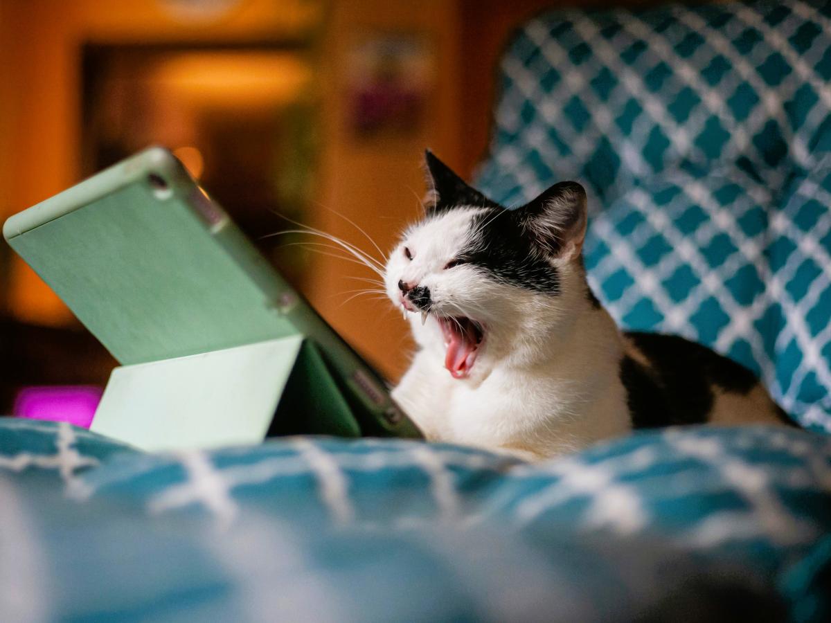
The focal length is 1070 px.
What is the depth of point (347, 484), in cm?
41.6
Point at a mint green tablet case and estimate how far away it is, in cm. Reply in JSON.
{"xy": [192, 316], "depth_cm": 53.4}
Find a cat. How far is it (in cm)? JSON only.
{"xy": [537, 333], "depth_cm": 61.0}
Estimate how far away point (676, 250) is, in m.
0.852
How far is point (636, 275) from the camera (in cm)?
86.0
